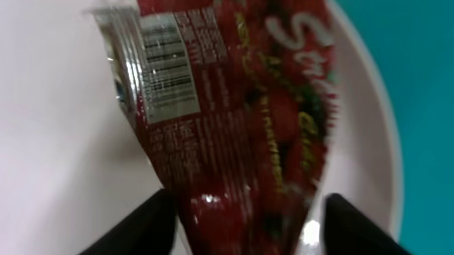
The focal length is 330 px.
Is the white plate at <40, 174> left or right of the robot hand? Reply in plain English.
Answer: With the gripper as reference, the white plate at <40, 174> sits to the left.
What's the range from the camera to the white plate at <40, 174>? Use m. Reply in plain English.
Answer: Measured from the camera, the white plate at <40, 174> is 0.120 m away.
